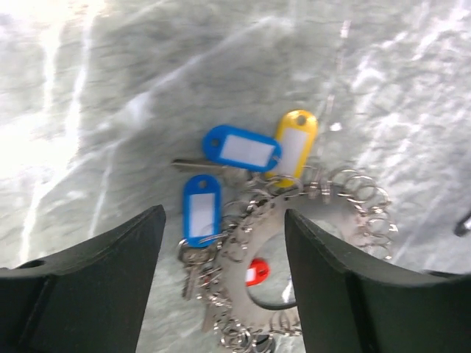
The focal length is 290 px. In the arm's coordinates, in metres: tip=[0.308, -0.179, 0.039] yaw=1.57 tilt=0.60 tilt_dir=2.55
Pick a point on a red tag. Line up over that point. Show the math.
Red tag: at (259, 270)
Spot straight below the gripper: (208, 191)
Gap right in the image ~ 0.037 m
Gap up in the image ~ -0.071 m
Image right, in the arm's axes = (cos(yaw), sin(yaw)) = (cos(1.57), sin(1.57)) = (0.001, 1.000)
Image up, in the arm's axes = (-sin(yaw), cos(yaw)) = (-1.000, 0.001)
Move = gap right * image right + gap up * image up = 0.037 * (0.001, 1.000) + (-0.071) * (-1.000, 0.001) = (0.071, 0.037) m
New position = tip + move = (0.308, -0.179) + (0.071, 0.037) = (0.379, -0.142) m
Distance to move = sqrt(0.071**2 + 0.037**2) = 0.080 m
Lined up to begin with (within 0.02 m)? 0.080 >= 0.02, so no
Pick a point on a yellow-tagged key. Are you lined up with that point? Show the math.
Yellow-tagged key: at (296, 132)
Spot straight below the gripper: (208, 191)
Gap right in the image ~ 0.054 m
Gap up in the image ~ 0.032 m
Image right, in the arm's axes = (cos(yaw), sin(yaw)) = (cos(1.57), sin(1.57)) = (0.001, 1.000)
Image up, in the arm's axes = (-sin(yaw), cos(yaw)) = (-1.000, 0.001)
Move = gap right * image right + gap up * image up = 0.054 * (0.001, 1.000) + 0.032 * (-1.000, 0.001) = (-0.032, 0.054) m
New position = tip + move = (0.308, -0.179) + (-0.032, 0.054) = (0.276, -0.125) m
Distance to move = sqrt((-0.032)**2 + 0.054**2) = 0.063 m
Lined up (within 0.02 m)? 0.063 >= 0.02, so no
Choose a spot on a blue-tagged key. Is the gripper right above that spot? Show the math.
Blue-tagged key: at (231, 146)
Spot straight below the gripper: (208, 191)
Gap right in the image ~ 0.012 m
Gap up in the image ~ 0.027 m
Image right, in the arm's axes = (cos(yaw), sin(yaw)) = (cos(1.57), sin(1.57)) = (0.001, 1.000)
Image up, in the arm's axes = (-sin(yaw), cos(yaw)) = (-1.000, 0.001)
Move = gap right * image right + gap up * image up = 0.012 * (0.001, 1.000) + 0.027 * (-1.000, 0.001) = (-0.027, 0.012) m
New position = tip + move = (0.308, -0.179) + (-0.027, 0.012) = (0.281, -0.167) m
Distance to move = sqrt((-0.027)**2 + 0.012**2) = 0.030 m
Lined up (within 0.02 m)? 0.030 >= 0.02, so no
